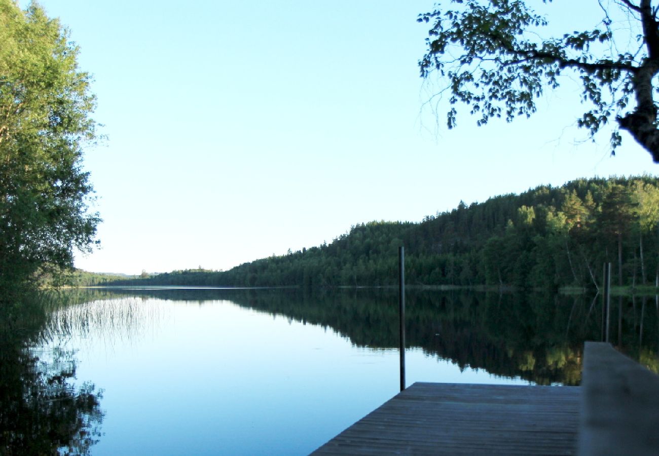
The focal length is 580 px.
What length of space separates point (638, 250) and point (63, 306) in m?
45.7

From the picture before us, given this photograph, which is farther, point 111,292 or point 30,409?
point 111,292

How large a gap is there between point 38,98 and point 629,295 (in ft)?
141

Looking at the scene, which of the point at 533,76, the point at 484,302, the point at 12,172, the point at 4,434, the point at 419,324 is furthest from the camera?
the point at 484,302

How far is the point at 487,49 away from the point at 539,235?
190 feet

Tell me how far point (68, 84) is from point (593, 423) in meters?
18.6

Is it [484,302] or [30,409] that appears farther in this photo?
[484,302]

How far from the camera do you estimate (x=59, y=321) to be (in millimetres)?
21141

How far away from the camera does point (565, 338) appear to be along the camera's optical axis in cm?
1788

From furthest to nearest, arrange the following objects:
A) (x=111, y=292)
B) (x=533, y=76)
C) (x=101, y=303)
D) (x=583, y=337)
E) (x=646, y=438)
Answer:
1. (x=111, y=292)
2. (x=101, y=303)
3. (x=583, y=337)
4. (x=533, y=76)
5. (x=646, y=438)

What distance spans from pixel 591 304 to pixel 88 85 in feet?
96.9

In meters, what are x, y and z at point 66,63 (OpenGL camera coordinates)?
(-7.63, 4.77, -16.67)

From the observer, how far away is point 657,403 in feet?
4.10

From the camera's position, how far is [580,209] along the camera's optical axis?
2338 inches

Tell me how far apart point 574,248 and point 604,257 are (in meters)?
5.90

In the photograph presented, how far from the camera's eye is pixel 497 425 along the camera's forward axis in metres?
5.25

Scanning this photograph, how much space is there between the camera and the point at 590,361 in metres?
2.09

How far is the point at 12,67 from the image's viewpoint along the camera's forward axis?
1527 cm

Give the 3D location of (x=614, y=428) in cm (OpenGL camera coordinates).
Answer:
(56, -40, -113)

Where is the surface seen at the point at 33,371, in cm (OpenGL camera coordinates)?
(-639, -310, -1242)

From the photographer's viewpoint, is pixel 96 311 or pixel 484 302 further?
pixel 484 302

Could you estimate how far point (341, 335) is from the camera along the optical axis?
68.9ft

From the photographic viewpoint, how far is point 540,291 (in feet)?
196
